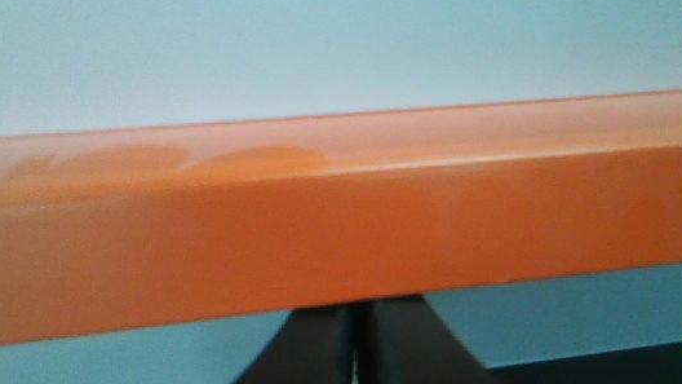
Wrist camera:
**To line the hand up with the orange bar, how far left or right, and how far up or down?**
right 0.1 inches and up 1.1 inches

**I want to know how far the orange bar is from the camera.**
roughly 3.5 inches

